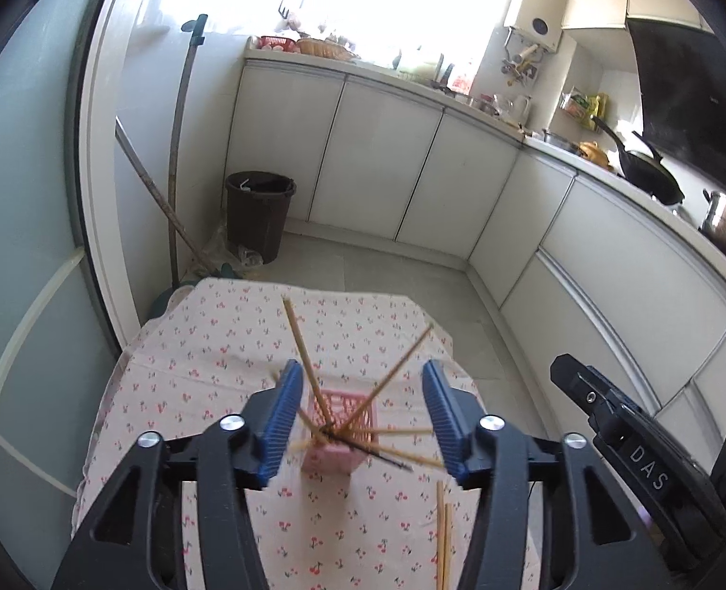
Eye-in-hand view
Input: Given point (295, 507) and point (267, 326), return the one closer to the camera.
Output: point (295, 507)
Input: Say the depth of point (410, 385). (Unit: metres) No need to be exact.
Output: 0.48
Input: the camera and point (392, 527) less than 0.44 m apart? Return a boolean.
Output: true
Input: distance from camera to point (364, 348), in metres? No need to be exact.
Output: 0.51
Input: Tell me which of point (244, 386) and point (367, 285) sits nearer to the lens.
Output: point (244, 386)
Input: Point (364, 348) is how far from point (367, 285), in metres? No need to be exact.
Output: 0.66
